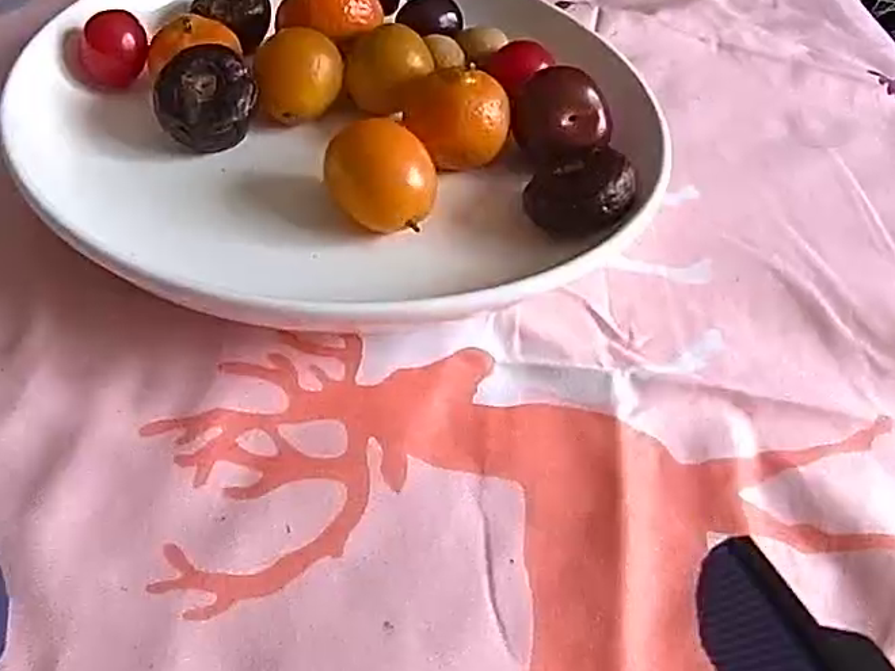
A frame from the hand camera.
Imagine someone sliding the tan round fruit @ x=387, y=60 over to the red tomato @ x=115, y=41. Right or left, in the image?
Left.
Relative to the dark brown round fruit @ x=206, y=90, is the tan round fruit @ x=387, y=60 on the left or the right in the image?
Right.
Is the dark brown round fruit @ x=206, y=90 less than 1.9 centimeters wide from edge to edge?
Nope.
